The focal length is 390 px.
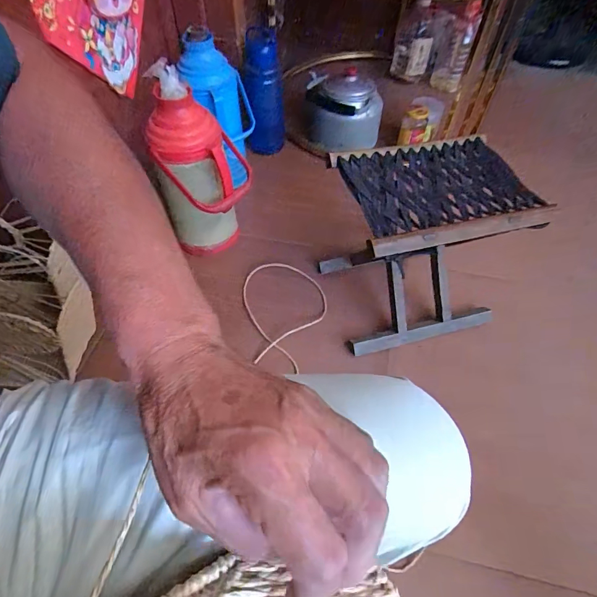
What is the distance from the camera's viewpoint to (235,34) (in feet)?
3.12

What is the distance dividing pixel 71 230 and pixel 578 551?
790mm

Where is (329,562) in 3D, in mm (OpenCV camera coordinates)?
(13, 108, 159)

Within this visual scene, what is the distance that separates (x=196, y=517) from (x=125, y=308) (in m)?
0.11

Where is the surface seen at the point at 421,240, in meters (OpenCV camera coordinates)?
(0.180, -0.085, 0.571)

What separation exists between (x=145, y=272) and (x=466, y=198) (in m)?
0.58

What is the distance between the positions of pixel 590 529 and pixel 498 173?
0.59m

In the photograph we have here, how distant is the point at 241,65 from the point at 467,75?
0.63m

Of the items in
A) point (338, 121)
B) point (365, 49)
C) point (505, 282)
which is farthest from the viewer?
point (365, 49)

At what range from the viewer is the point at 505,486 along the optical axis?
2.149 ft

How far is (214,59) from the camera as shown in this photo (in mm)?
841

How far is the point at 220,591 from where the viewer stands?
211 mm

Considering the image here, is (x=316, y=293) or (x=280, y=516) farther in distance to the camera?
(x=316, y=293)

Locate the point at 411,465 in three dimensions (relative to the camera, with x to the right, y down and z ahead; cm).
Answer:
(7.3, 10.8, 25.3)

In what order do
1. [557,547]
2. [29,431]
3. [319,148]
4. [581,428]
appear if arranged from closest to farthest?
[29,431], [557,547], [581,428], [319,148]

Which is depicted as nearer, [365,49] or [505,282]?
[505,282]

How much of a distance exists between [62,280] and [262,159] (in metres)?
0.70

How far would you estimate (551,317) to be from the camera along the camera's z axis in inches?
33.98

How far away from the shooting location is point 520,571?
58.0cm

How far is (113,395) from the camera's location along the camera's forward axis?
0.30 m

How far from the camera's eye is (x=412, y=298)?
33.39 inches

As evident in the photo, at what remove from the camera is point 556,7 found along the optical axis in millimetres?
972

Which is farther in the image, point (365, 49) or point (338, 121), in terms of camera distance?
point (365, 49)
